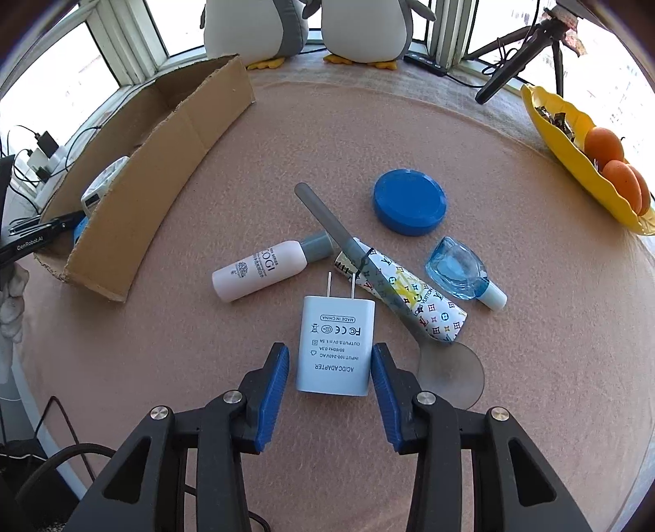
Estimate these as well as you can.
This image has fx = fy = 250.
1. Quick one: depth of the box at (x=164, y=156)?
About 14.5 centimeters.
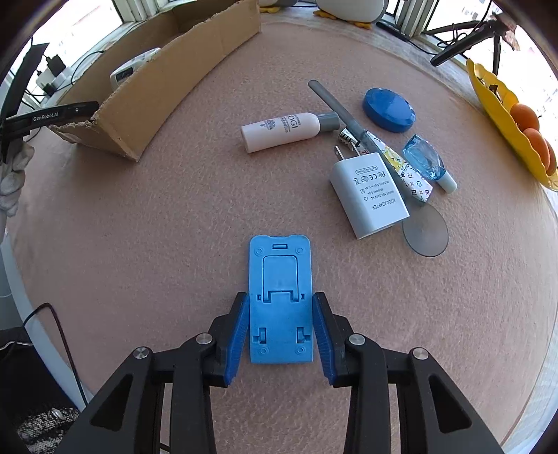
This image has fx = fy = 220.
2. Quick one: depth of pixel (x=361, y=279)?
About 13.0 centimeters.
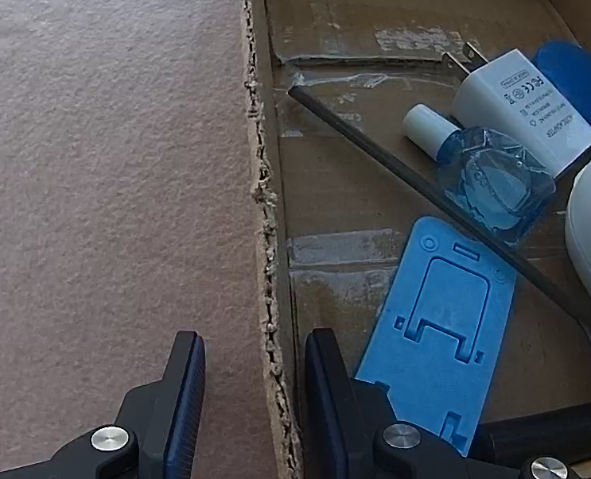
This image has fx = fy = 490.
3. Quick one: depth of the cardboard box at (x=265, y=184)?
About 8.7 centimeters.
